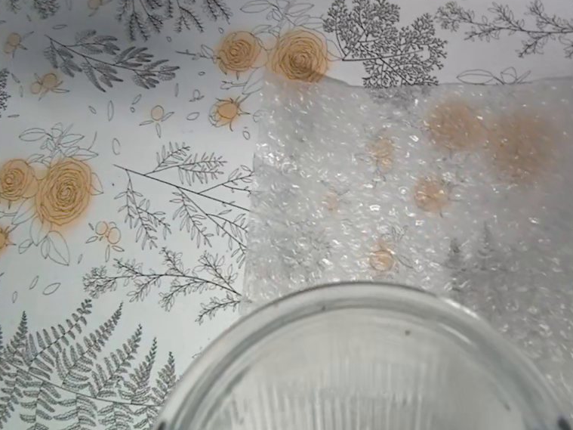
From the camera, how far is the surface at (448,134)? 27.8 centimetres
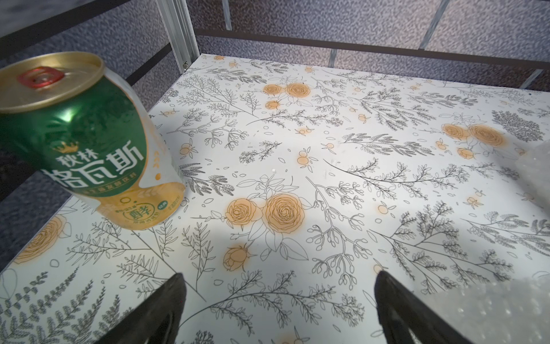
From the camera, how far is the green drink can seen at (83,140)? 9.7 centimetres
